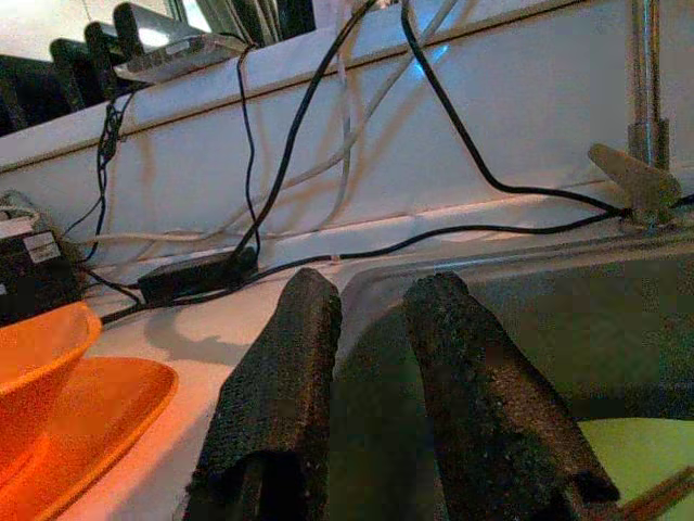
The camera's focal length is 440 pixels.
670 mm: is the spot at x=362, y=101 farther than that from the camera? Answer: no
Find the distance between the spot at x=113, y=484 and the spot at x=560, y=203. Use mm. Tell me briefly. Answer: Somewhere around 405 mm.
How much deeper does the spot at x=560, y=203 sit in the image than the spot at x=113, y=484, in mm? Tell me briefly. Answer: Approximately 209 mm.
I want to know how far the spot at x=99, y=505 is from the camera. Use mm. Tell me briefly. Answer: 189 mm.
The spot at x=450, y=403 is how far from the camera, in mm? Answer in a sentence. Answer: It's 74 mm away.
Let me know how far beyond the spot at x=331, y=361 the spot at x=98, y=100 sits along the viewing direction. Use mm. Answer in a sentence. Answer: The spot at x=98, y=100 sits 521 mm further back.
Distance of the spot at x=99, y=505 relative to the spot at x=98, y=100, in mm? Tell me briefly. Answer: approx 572 mm
